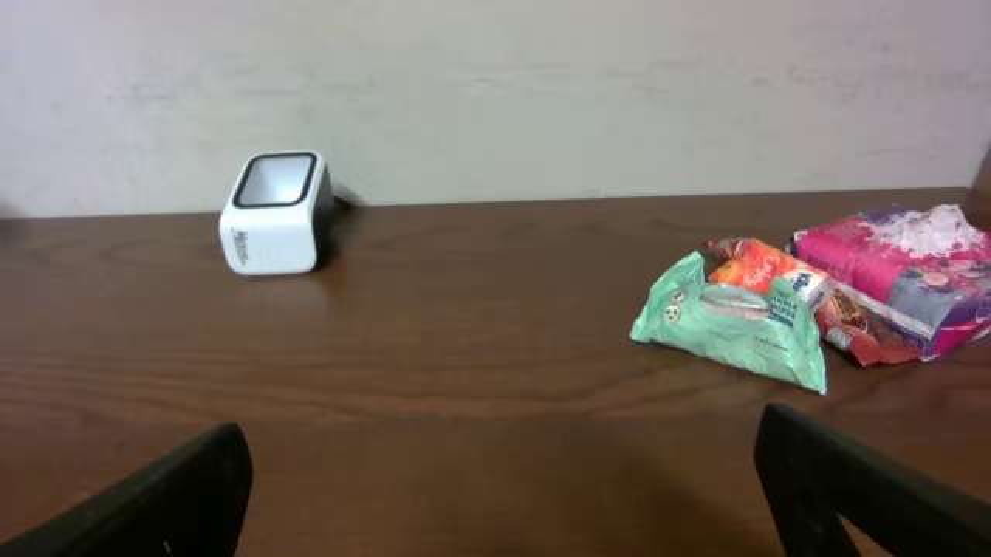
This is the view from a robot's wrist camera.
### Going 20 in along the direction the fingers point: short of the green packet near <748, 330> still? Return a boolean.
false

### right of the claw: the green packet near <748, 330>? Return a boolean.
true

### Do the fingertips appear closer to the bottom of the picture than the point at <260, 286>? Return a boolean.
true

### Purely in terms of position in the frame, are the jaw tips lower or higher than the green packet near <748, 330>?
lower

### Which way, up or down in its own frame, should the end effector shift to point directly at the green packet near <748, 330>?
down

